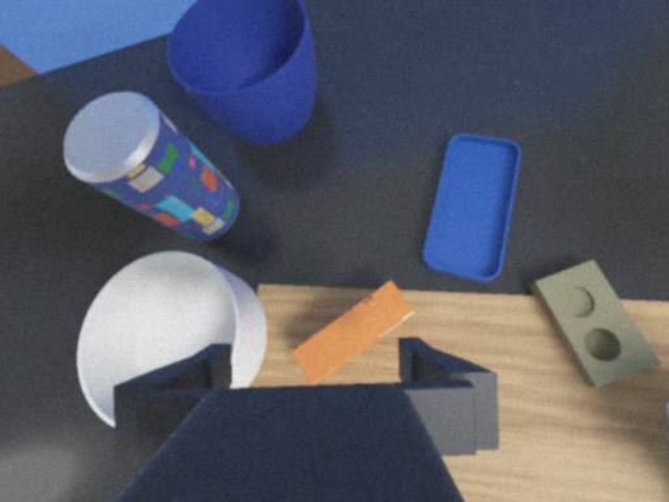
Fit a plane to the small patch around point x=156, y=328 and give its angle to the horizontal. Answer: 0°
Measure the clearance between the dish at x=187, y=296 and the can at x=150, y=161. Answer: 0.026 m
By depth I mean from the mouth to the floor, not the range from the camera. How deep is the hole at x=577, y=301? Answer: 0.004 m
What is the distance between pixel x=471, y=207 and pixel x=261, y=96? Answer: 0.193 m
